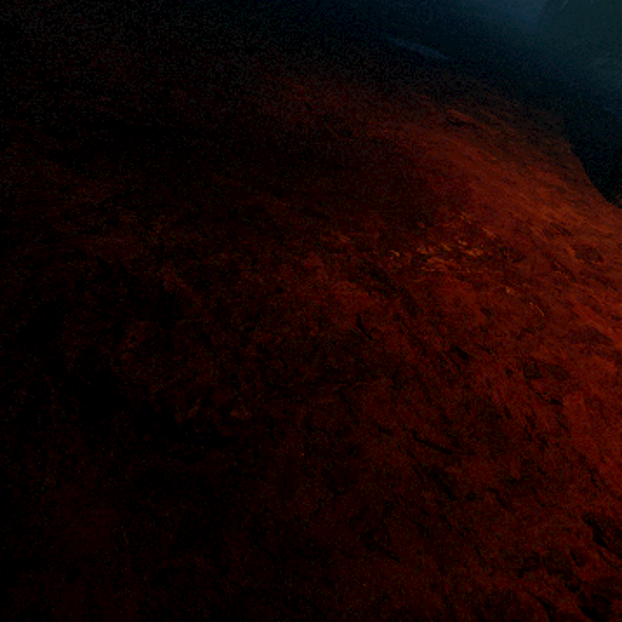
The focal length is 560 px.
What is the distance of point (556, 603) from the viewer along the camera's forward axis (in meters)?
1.29

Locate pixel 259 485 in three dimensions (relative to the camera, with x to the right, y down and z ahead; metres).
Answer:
(-0.09, 0.36, 1.29)

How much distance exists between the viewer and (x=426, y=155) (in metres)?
3.07

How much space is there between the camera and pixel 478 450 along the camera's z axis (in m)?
1.56

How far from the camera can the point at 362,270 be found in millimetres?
2082

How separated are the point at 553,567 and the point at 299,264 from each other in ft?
3.86

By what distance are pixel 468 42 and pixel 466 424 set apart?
862cm

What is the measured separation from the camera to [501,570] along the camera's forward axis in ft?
4.30

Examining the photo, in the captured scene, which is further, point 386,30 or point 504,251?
point 386,30

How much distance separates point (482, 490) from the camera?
145 centimetres

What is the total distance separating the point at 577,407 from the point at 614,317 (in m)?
0.81

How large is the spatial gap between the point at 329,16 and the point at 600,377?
5513mm

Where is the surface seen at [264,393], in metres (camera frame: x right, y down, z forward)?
(-0.10, 0.20, 1.50)

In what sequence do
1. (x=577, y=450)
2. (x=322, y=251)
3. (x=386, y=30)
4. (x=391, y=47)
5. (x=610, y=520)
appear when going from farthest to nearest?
(x=386, y=30)
(x=391, y=47)
(x=322, y=251)
(x=577, y=450)
(x=610, y=520)

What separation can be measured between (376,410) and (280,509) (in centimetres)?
42

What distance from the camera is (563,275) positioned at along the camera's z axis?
2589 millimetres

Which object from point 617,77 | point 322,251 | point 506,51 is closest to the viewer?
point 322,251

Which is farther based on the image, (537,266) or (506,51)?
(506,51)

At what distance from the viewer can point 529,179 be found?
369cm

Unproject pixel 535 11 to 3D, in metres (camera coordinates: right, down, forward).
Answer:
(9.47, -12.68, 20.84)

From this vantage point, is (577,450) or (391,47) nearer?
(577,450)

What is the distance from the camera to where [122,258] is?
68.7 inches

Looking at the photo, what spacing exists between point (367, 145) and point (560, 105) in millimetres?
4556
